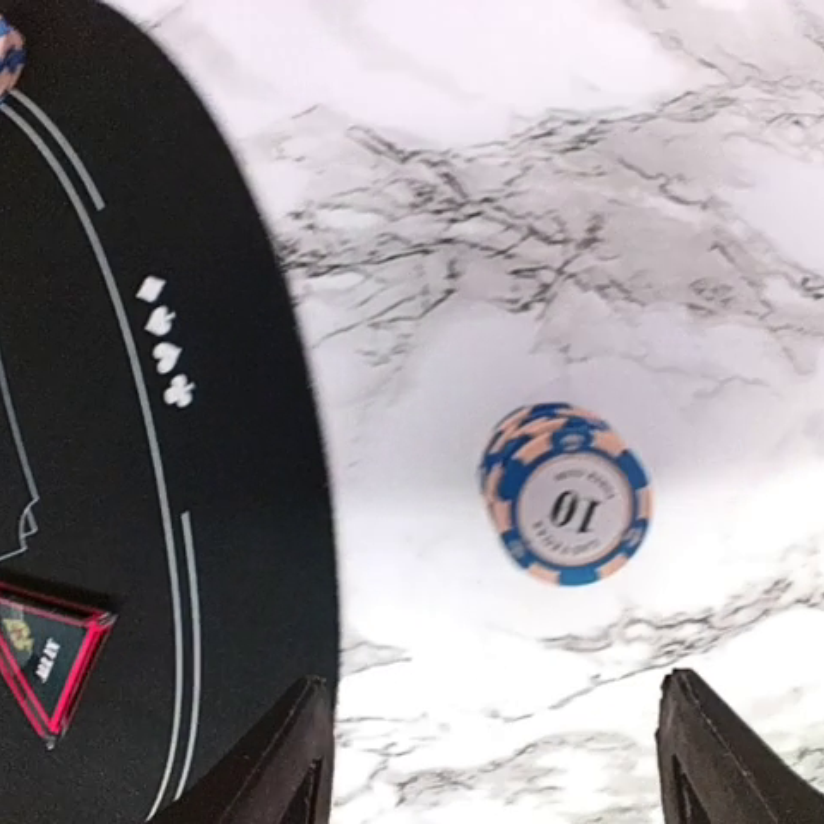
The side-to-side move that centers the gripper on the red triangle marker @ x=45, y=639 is 15 centimeters left.
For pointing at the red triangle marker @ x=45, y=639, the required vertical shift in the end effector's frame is down.
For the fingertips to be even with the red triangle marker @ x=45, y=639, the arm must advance 4 centimeters.
